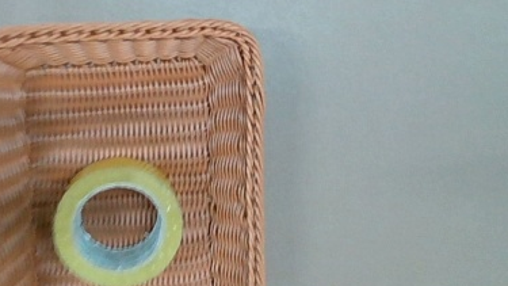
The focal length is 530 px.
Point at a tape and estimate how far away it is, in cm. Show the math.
Location: (102, 264)
Opposite edges: (99, 285), (140, 162)
Apparent size = sqrt((140 - 99)^2 + (285 - 162)^2) = 130 px
Actual size: about 11.4 cm
Distance from the camera = focal length * actual size / apparent size = 530 * 11.4 / 130 = 46.5 cm
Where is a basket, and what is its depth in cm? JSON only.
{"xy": [62, 98], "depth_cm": 48.3}
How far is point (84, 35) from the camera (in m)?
0.426
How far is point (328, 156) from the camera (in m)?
0.522
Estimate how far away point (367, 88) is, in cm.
51.9
